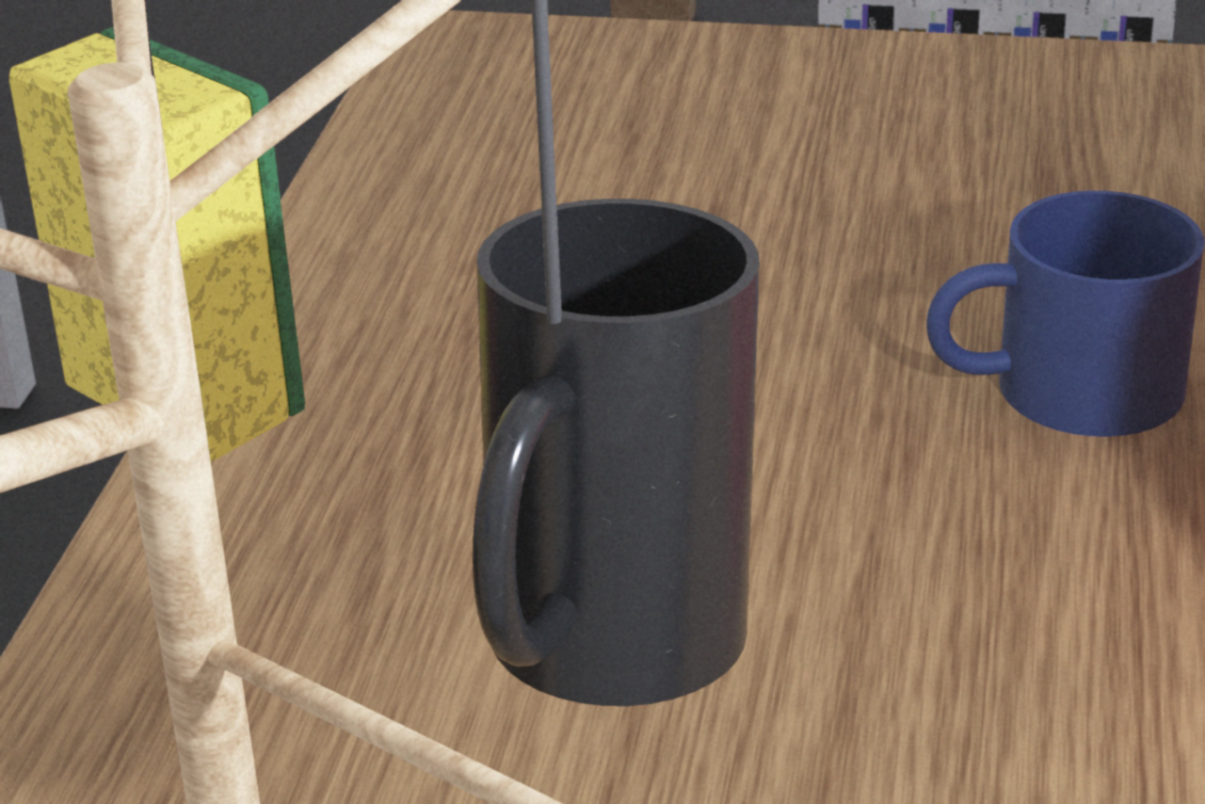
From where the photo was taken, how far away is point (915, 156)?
1.234 meters

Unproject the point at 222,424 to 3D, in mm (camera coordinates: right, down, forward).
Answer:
(-115, 7, 719)

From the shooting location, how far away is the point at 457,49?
53.63 inches

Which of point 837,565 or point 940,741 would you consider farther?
point 837,565

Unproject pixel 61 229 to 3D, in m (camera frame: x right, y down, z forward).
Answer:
(-0.164, -0.052, 0.720)

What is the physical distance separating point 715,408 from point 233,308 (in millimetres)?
201

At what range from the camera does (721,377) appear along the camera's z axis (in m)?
0.557

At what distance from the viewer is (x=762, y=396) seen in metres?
1.046

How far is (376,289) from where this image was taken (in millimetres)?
1135

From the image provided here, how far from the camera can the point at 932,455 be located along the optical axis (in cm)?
100.4

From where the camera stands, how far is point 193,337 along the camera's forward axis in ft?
2.288

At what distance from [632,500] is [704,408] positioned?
1.10 inches

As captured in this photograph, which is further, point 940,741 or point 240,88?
point 940,741

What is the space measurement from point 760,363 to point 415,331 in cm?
16.2

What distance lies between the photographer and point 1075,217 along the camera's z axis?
1.041m

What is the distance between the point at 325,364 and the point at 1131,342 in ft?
1.173

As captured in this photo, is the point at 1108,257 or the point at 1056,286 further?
the point at 1108,257
